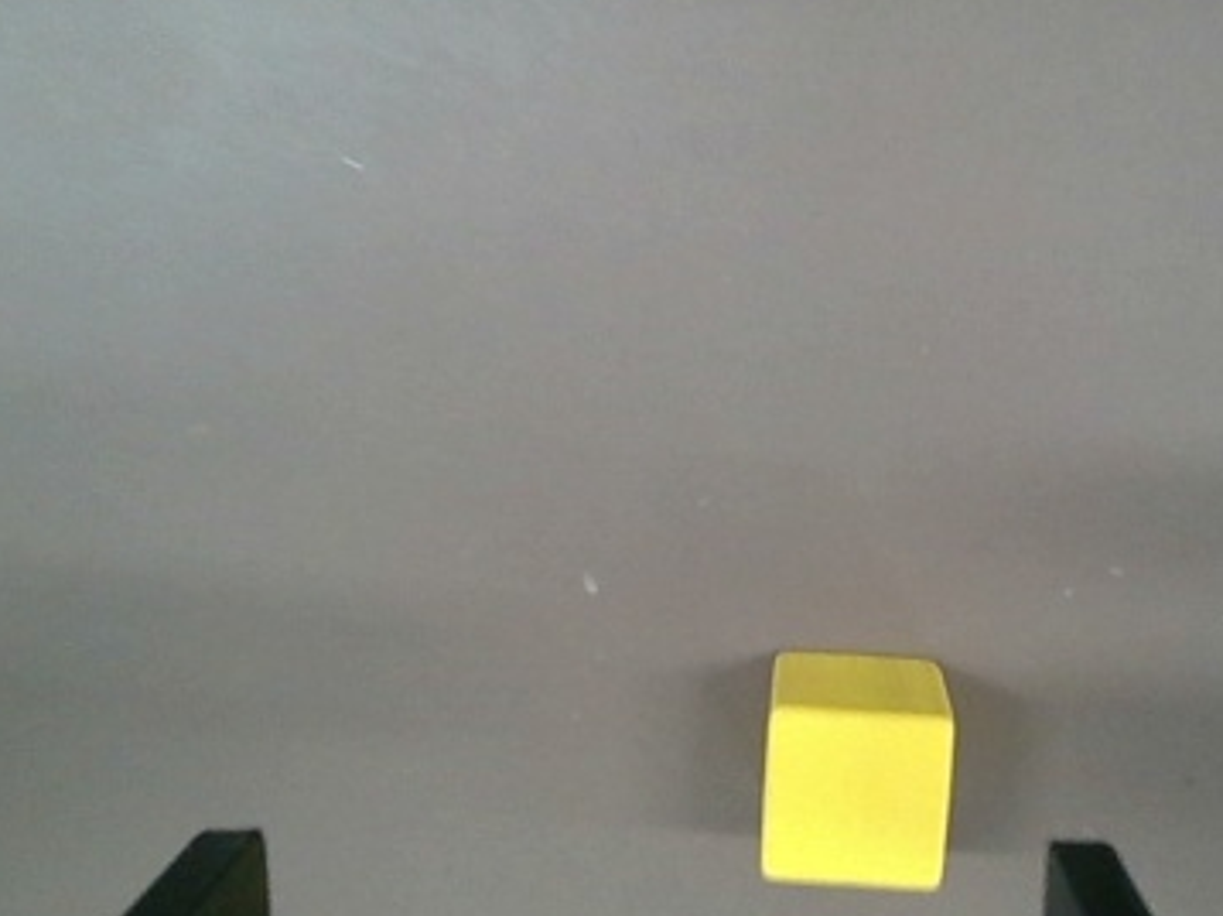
How far away does the block at (859, 753) sit from the point where this was shot? Answer in a sentence.
I'd estimate 353 mm.
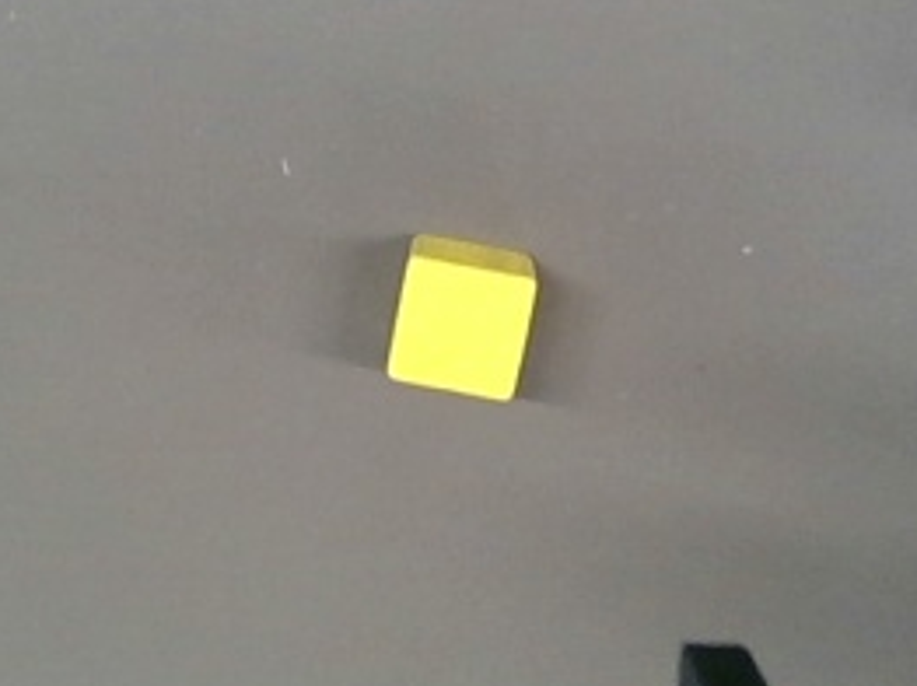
How far away does the block at (470, 292) sit from the point where this was shot? Answer in a sentence.
I'd estimate 515 mm.
